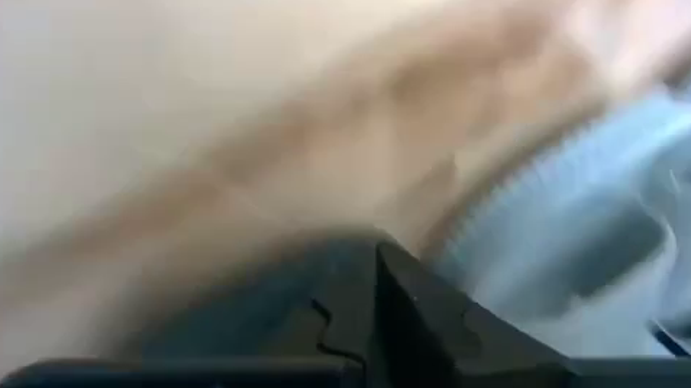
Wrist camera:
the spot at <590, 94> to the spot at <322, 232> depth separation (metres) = 0.04
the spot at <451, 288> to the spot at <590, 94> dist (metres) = 0.12
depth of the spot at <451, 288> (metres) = 0.08
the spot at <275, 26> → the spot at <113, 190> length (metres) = 0.04
